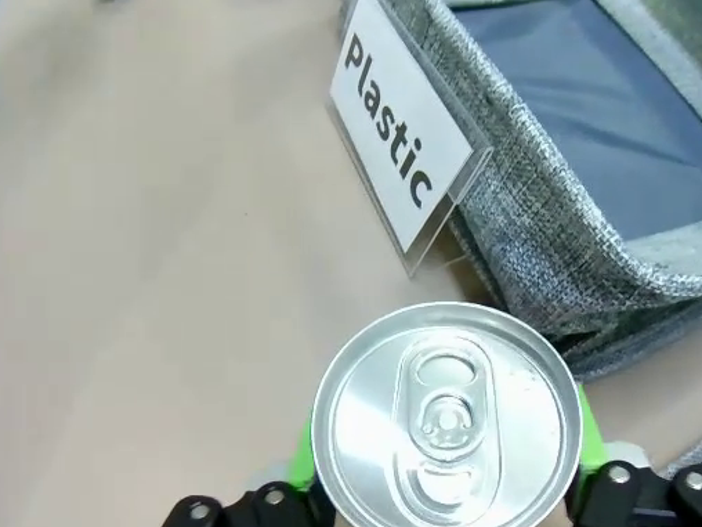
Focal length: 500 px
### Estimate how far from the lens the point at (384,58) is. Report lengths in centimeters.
Around 20.9 centimeters.

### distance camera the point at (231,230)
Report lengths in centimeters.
Around 24.9 centimeters.

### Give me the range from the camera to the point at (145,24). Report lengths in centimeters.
Around 34.4 centimeters.

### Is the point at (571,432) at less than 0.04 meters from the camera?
Nope.

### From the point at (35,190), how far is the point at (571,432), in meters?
Around 0.322 meters.

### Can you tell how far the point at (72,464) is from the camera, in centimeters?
Around 20.0 centimeters.

